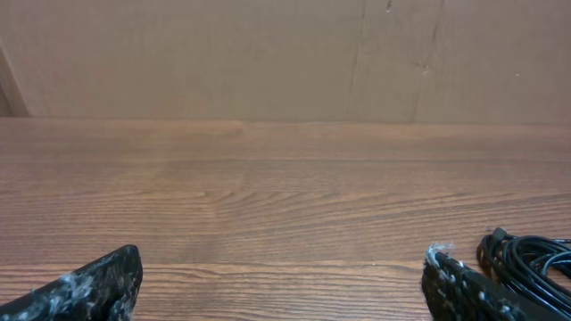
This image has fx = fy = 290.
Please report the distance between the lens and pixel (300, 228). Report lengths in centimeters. 34 cm
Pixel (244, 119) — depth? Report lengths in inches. 24 in
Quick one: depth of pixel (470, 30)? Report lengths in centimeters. 55 cm
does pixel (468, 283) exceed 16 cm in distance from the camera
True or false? False
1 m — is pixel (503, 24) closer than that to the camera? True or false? True
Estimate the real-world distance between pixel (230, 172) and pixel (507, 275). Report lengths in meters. 0.35 m
